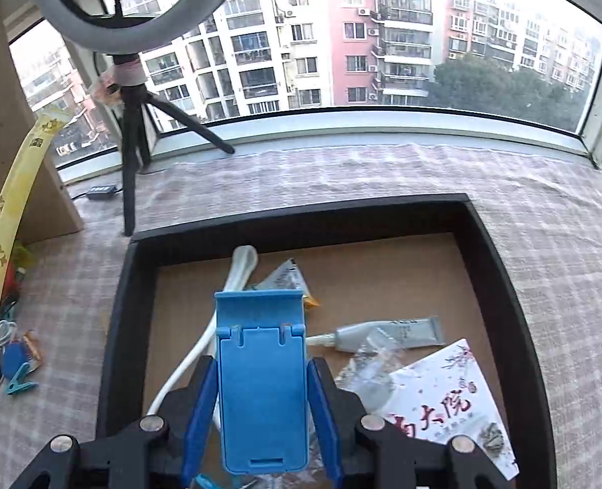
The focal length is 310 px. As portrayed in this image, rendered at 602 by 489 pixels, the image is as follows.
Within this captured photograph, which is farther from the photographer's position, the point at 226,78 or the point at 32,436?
the point at 226,78

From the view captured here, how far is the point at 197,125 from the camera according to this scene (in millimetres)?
372

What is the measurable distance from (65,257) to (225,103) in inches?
13.00

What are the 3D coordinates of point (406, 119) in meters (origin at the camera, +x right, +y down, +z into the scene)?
(0.168, -0.198, 0.443)

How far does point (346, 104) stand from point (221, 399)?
45.5 centimetres

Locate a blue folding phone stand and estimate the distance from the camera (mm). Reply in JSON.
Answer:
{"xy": [261, 382], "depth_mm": 110}

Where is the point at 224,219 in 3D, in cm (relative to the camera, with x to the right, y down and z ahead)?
(-7.2, -2.4, 28.7)

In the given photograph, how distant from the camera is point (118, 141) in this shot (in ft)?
1.293

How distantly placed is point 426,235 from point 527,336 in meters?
0.153

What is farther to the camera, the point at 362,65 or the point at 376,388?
the point at 362,65

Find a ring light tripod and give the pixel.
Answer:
(132, 114)

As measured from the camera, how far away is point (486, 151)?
41.7cm

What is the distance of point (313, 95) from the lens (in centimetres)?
43.8

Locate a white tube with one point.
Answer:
(392, 334)

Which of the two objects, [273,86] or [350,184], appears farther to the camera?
[273,86]

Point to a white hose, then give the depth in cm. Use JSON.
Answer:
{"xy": [200, 346], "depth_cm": 22.2}

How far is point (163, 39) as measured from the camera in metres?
0.214

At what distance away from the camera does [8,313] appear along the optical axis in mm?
277

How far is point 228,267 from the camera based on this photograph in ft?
1.009

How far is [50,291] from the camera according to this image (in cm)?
31.2

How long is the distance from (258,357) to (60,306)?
0.335m

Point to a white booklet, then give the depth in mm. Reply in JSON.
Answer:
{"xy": [448, 402], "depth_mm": 179}
